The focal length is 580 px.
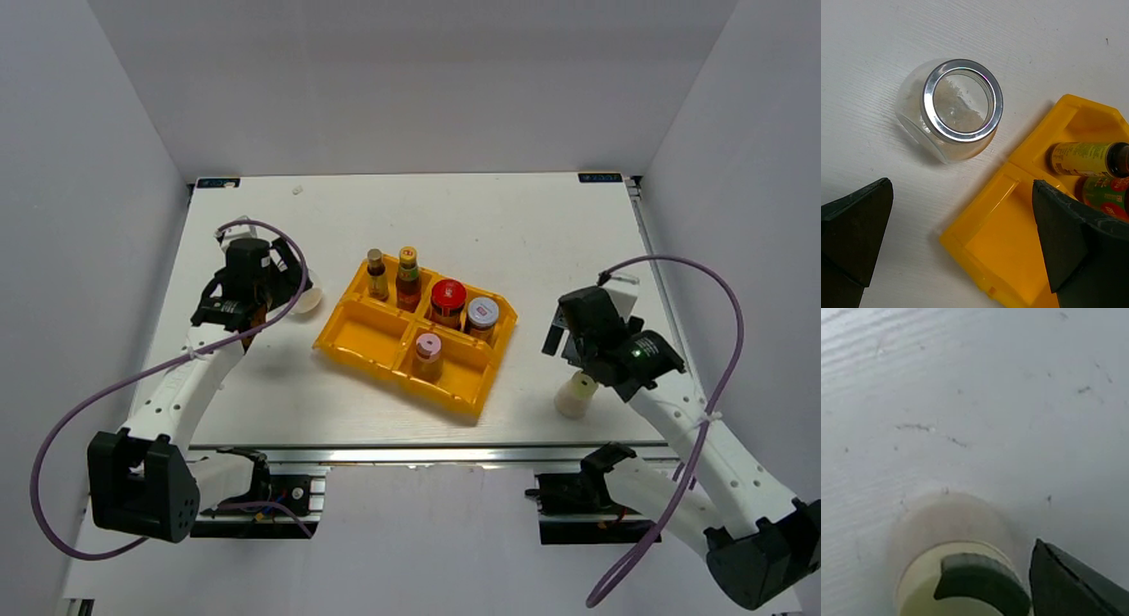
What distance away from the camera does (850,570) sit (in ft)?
0.933

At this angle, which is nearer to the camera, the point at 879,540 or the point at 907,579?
the point at 907,579

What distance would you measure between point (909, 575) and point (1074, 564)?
0.086 metres

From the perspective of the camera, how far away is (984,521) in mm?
287

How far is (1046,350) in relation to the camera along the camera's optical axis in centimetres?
28.5

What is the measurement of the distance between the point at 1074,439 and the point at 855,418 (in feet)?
0.352

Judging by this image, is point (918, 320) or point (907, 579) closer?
point (907, 579)

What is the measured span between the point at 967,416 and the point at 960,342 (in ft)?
0.115

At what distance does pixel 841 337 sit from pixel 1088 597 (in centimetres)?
20.6

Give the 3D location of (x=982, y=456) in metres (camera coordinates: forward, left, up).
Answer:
(0.286, -0.003, 0.002)

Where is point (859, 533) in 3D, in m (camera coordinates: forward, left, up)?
(0.283, 0.058, -0.036)

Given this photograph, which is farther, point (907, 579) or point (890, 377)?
point (890, 377)

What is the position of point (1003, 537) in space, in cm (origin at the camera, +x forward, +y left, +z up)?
(28.7, -1.3, -3.7)

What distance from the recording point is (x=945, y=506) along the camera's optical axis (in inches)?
11.27

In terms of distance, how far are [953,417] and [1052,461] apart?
0.053m

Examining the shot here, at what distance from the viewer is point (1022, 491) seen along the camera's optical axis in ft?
0.952

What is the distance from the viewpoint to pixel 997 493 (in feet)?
0.948

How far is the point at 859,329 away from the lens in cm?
27.5

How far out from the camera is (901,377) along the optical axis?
279 millimetres

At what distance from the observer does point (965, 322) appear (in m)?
0.280

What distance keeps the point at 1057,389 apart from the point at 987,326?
46 mm
